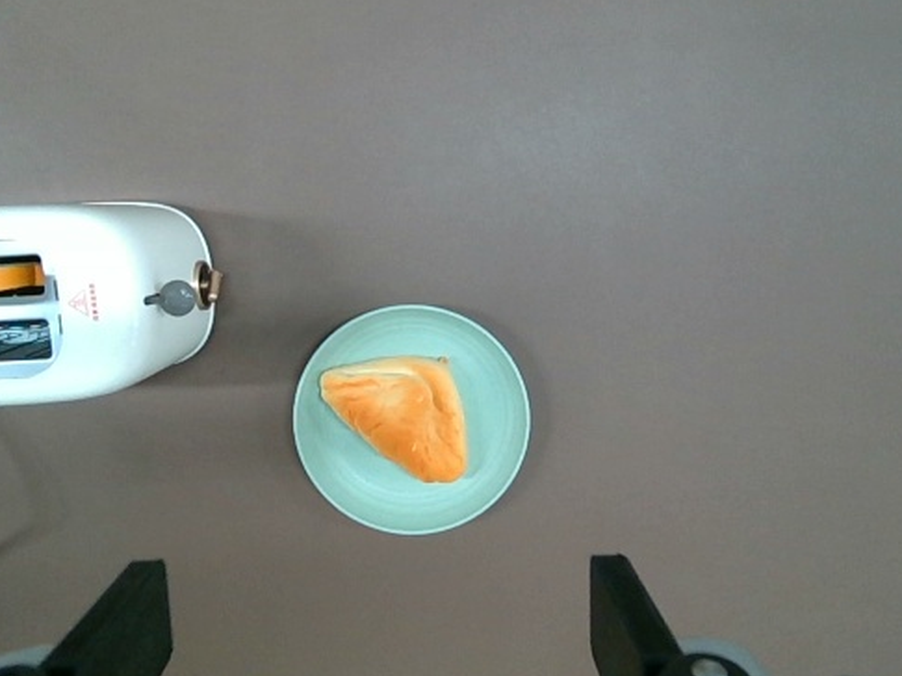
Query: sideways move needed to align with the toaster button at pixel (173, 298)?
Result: 16.2 centimetres left
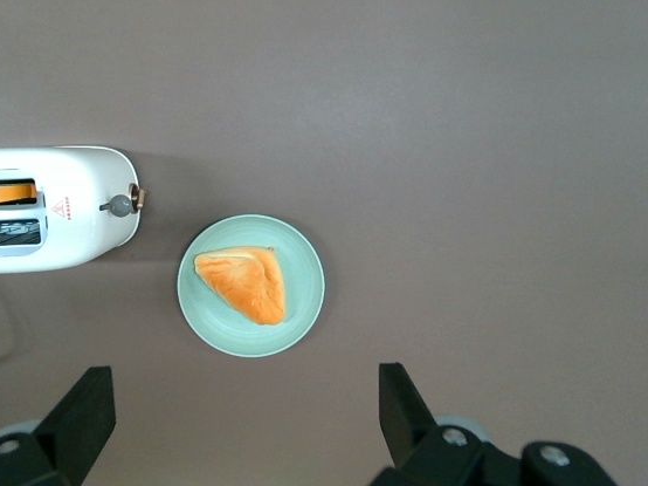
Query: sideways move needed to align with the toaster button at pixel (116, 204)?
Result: 17.0 centimetres left
